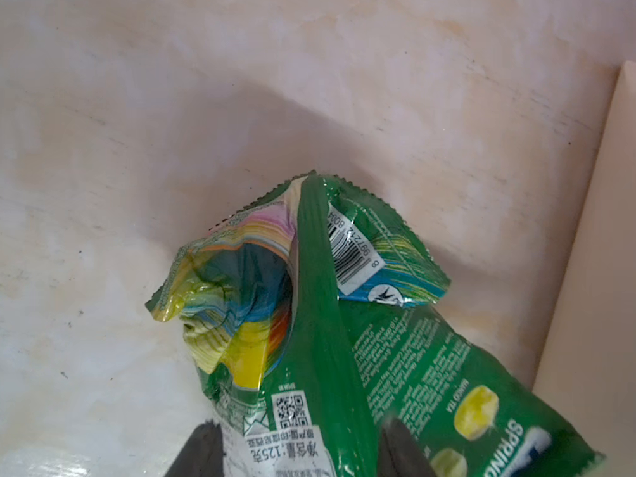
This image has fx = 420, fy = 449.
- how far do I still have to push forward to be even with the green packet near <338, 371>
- 0.023 metres
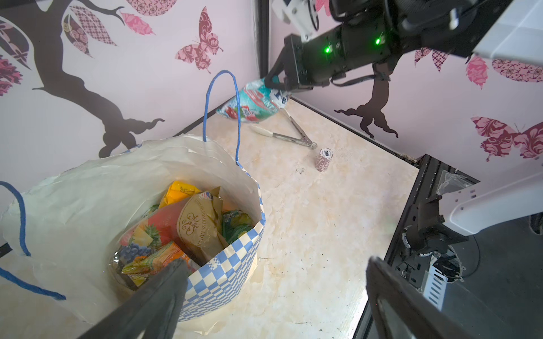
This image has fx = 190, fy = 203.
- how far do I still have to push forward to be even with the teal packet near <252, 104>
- 0.304 metres
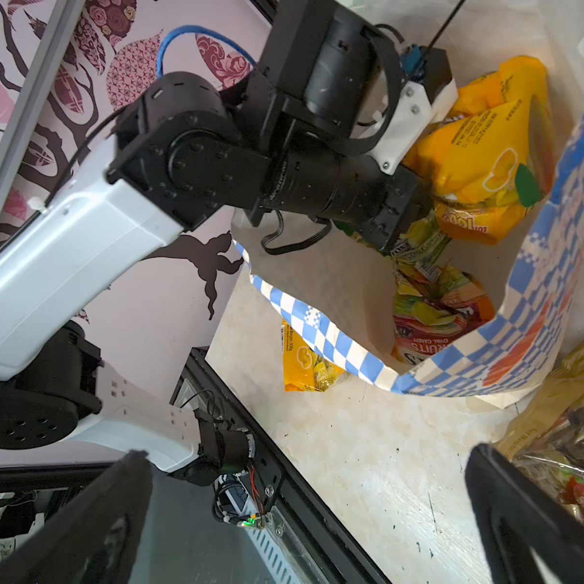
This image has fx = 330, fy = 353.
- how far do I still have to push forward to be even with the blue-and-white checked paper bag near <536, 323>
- 0.085 metres
